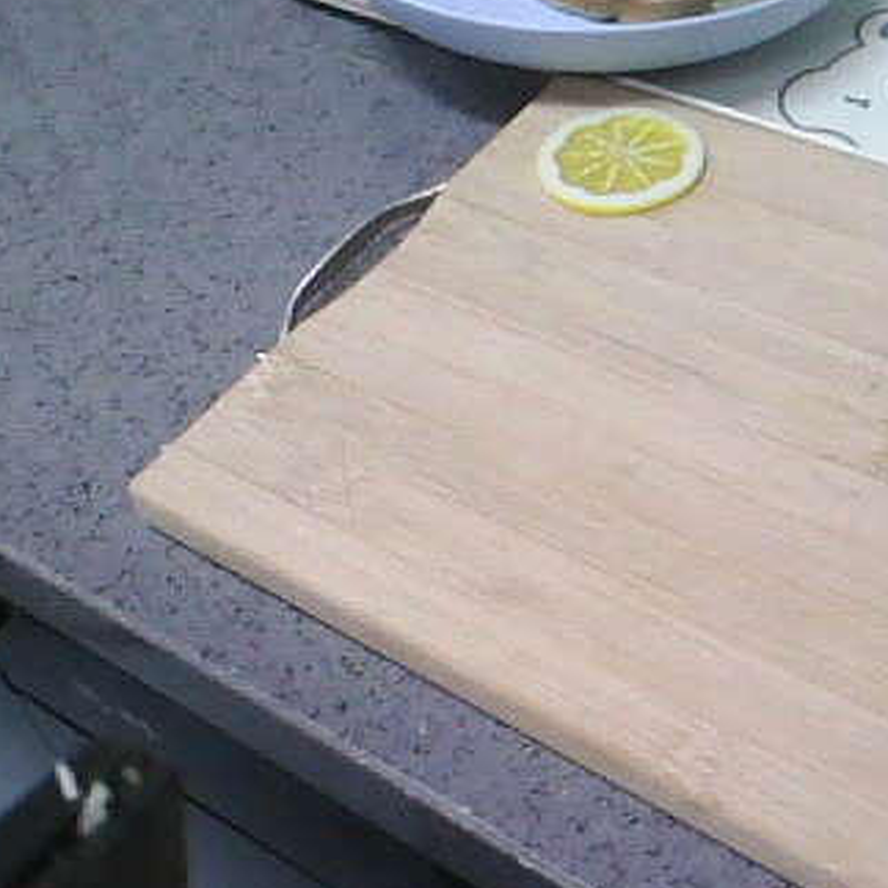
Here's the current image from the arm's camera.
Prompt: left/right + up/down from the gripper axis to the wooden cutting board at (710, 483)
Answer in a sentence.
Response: In the gripper frame, pointing the fingers straight at the wooden cutting board at (710, 483) calls for a shift of 4.5 cm to the right and 7.1 cm down.

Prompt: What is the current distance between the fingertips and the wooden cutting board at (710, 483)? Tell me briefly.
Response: Roughly 27.0 cm.

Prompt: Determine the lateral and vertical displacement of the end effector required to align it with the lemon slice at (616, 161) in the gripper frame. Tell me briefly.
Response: Just 2.3 cm to the right and 0.0 cm up.

